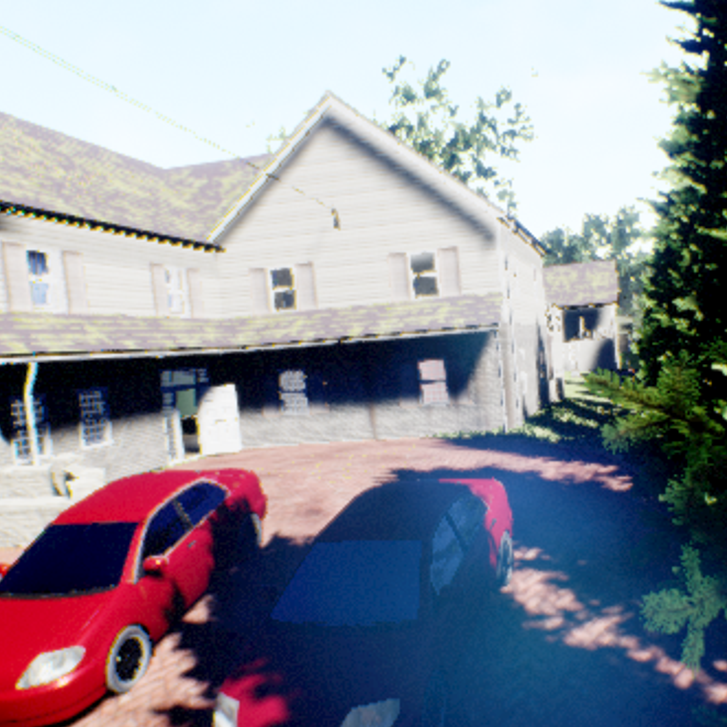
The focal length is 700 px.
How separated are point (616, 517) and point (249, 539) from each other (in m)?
5.74

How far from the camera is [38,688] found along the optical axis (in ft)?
25.0

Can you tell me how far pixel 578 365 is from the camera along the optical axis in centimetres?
6536

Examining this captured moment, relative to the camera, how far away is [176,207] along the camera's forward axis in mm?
27353

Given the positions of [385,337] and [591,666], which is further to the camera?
[385,337]

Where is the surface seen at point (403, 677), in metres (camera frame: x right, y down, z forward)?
(0.37, 2.71, 5.96)

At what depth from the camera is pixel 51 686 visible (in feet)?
25.0

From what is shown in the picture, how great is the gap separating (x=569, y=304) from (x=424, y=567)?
62.0m

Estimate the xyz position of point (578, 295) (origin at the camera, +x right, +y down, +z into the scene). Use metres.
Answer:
(21.10, -6.58, 65.96)

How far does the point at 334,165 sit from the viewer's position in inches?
953

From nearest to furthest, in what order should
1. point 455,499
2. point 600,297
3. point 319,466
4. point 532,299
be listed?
point 455,499 < point 319,466 < point 532,299 < point 600,297

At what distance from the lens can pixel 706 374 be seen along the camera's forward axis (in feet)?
38.4

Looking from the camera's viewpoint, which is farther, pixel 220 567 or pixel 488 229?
pixel 488 229

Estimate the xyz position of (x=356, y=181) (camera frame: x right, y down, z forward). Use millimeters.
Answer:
(0, -5941, 23935)

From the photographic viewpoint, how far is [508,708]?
6.58 m

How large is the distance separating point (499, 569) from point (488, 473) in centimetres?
567

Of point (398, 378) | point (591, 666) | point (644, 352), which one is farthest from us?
point (644, 352)

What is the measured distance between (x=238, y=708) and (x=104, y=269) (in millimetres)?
16834

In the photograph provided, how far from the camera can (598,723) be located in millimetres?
6077

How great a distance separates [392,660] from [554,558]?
13.4 feet

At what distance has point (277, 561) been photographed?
10.9 metres

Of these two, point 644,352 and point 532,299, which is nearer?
point 532,299

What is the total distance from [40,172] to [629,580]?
19551 millimetres
